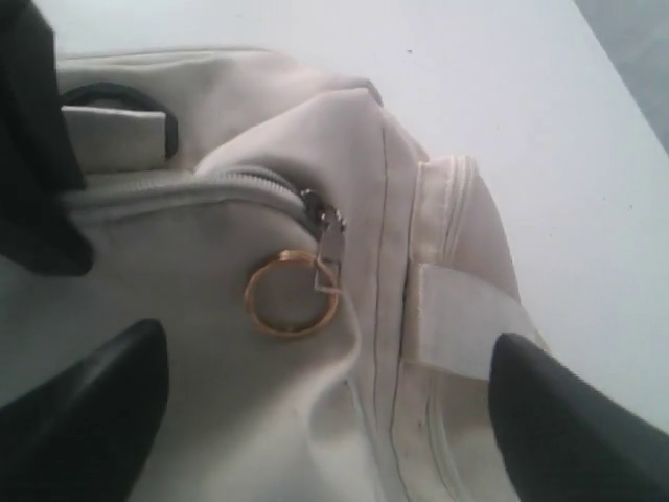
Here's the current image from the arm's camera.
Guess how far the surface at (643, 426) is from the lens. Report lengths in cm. In camera coordinates, the surface at (643, 426) has a depth of 8.1 centimetres.
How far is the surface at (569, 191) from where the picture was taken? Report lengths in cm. The surface at (569, 191) has a depth from the camera of 38.6 centimetres.
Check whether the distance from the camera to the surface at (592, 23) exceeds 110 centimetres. nope
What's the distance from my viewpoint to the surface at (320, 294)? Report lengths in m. The surface at (320, 294) appears at a camera distance of 0.167 metres.
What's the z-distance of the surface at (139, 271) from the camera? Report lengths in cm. The camera is separated from the surface at (139, 271) by 15.1 centimetres.
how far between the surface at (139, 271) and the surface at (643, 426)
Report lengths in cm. As the crow flies, the surface at (139, 271) to the surface at (643, 426) is 12.7 centimetres.
